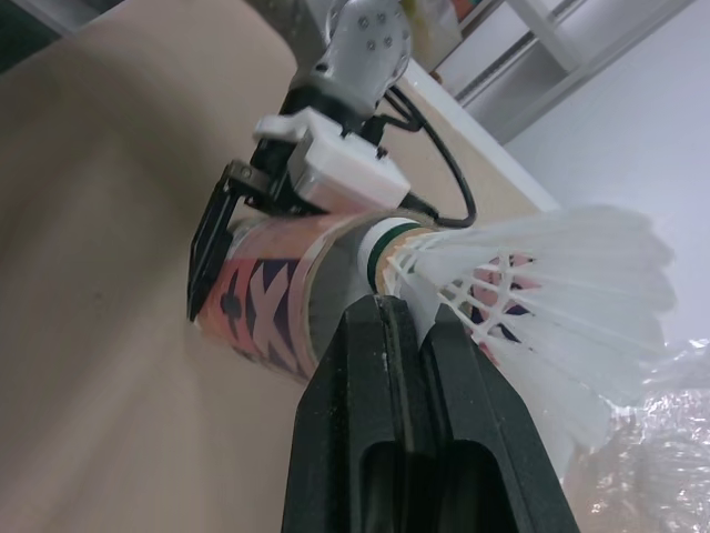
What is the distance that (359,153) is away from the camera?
18.3 cm

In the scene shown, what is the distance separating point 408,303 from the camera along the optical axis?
0.277 feet

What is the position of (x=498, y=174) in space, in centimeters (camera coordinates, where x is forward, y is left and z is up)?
(72.7, -24.0, 15.7)

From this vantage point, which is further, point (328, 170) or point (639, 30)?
point (639, 30)

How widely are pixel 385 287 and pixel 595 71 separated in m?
1.24

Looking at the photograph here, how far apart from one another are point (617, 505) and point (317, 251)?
44.4 cm

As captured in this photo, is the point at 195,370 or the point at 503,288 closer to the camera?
the point at 503,288

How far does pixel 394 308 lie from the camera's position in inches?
3.18

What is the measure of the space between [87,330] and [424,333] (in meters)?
0.19

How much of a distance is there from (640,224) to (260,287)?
117mm

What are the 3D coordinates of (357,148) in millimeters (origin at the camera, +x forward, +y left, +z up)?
(191, -1, 53)

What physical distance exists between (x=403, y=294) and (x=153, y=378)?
0.560 feet

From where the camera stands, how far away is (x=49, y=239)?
208 mm

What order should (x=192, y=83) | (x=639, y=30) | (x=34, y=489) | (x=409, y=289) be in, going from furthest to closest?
(x=639, y=30)
(x=192, y=83)
(x=34, y=489)
(x=409, y=289)

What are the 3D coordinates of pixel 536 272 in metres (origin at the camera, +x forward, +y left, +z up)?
(0.101, -0.042, -0.001)

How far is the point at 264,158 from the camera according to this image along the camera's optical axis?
0.20m

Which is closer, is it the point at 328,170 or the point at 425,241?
the point at 425,241

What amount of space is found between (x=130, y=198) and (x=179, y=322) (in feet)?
0.26

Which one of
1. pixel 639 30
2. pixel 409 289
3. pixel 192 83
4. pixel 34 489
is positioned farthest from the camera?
pixel 639 30

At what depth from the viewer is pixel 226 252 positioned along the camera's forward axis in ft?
0.65

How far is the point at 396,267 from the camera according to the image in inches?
3.95

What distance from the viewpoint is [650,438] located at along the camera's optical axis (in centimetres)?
43.1

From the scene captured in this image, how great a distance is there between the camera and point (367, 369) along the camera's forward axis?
66 millimetres
